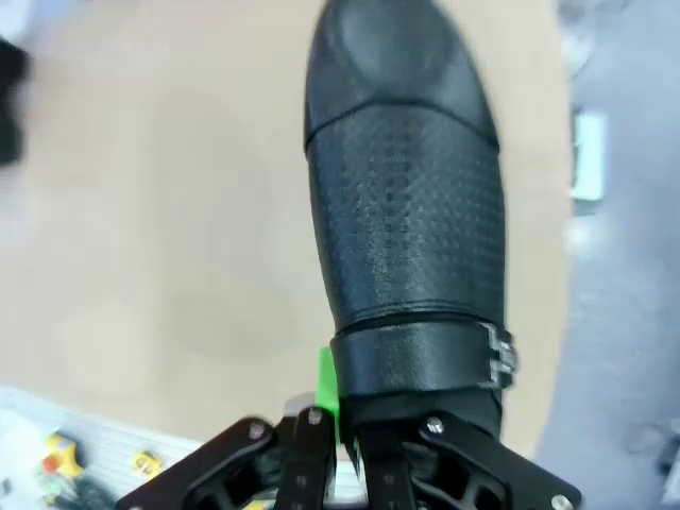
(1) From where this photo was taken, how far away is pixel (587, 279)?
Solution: It's 1.170 m away.
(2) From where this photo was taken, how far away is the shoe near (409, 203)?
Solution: It's 0.117 m away.
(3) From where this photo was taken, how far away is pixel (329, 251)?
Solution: It's 0.125 m away.
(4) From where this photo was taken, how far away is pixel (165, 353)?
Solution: It's 0.415 m away.
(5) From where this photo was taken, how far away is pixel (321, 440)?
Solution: It's 0.096 m away.
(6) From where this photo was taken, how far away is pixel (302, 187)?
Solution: It's 0.366 m away.
